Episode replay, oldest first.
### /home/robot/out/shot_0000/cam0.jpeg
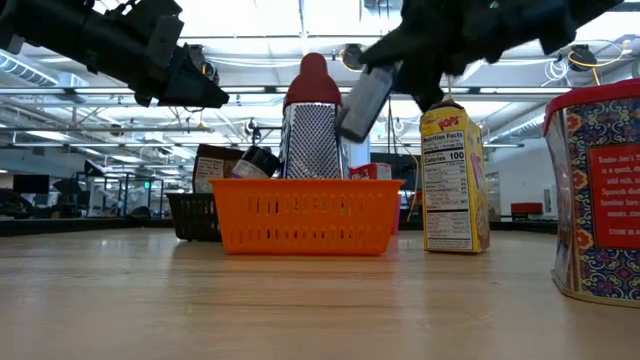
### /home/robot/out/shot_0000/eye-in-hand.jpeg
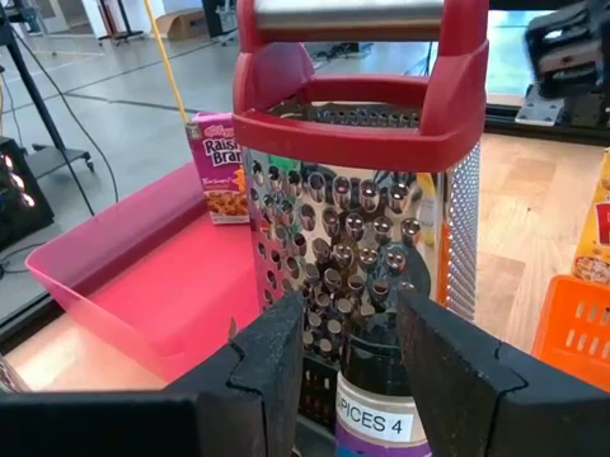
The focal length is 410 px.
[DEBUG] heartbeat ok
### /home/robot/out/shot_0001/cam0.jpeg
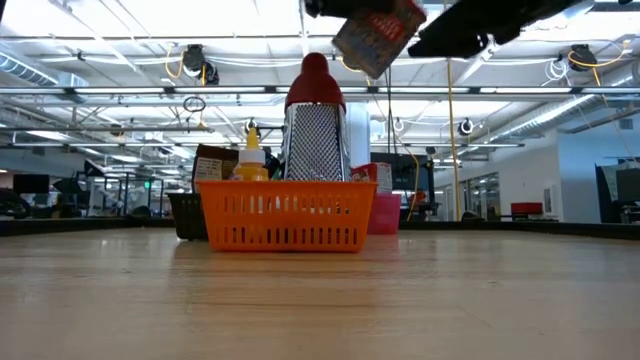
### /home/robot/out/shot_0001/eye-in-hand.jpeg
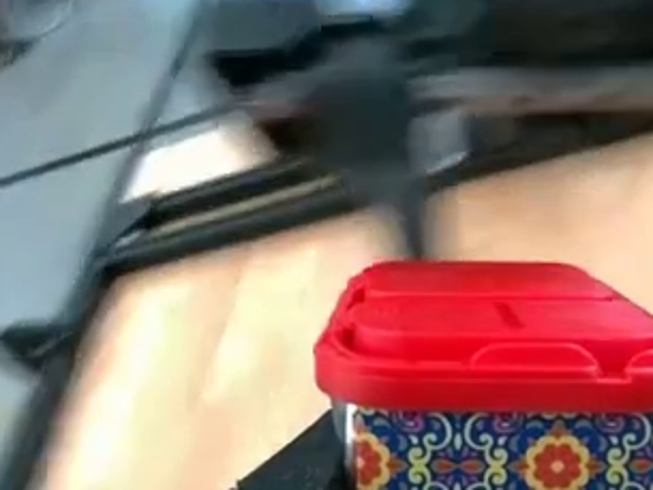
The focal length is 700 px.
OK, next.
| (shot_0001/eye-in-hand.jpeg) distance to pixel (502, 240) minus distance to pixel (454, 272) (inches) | 14.6 |
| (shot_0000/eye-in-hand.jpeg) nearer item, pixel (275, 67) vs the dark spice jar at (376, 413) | dark spice jar at (376, 413) |
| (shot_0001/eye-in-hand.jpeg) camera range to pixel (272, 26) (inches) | 6.5 |
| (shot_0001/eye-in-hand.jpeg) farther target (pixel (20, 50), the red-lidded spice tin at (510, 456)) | pixel (20, 50) |
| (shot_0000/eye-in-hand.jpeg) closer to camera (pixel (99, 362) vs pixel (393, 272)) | pixel (393, 272) |
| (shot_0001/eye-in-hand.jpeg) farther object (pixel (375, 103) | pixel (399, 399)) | pixel (375, 103) |
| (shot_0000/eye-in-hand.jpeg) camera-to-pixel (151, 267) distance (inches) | 16.7 |
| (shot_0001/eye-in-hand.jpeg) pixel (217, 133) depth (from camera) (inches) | 29.8 |
